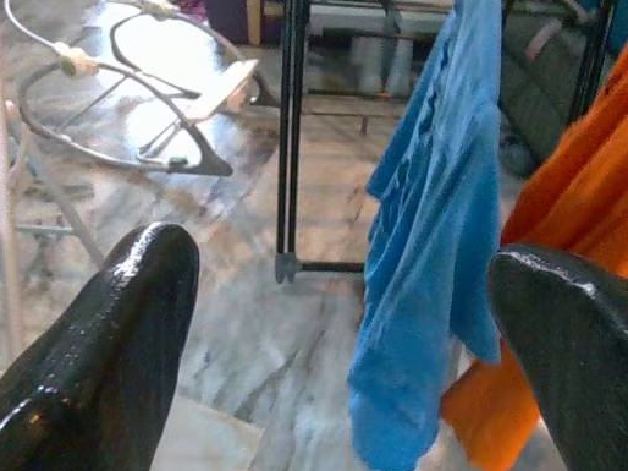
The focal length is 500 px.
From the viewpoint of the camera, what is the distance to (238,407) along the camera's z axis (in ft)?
2.878

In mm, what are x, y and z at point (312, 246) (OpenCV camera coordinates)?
(-3, 26, 1158)

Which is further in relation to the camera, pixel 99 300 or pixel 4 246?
pixel 4 246

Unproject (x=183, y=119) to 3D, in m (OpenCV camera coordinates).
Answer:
(-0.304, -0.272, 1.174)

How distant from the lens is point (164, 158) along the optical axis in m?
1.330

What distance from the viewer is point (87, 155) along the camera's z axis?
1.319 m

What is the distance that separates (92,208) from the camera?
1191 millimetres

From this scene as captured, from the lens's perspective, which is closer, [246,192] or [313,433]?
[313,433]

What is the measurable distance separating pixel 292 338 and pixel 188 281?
2.999ft

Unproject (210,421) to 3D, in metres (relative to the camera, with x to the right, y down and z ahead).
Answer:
(-0.176, 0.318, 0.857)

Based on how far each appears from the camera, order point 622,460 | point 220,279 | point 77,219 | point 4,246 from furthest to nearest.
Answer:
point 220,279 → point 77,219 → point 4,246 → point 622,460

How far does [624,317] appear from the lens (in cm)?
6.7

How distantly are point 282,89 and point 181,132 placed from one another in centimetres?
58.9

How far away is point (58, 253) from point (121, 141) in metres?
0.425

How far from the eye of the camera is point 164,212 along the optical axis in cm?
119.9

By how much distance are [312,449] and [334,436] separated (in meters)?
0.045

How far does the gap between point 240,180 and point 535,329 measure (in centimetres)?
124.6

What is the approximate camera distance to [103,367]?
2.40 inches

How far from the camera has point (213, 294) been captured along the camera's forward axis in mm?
1043

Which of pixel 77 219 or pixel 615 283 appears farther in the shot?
pixel 77 219

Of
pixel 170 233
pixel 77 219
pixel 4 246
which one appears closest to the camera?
pixel 170 233

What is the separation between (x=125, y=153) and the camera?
134.2 cm

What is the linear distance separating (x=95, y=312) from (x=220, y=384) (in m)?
0.888
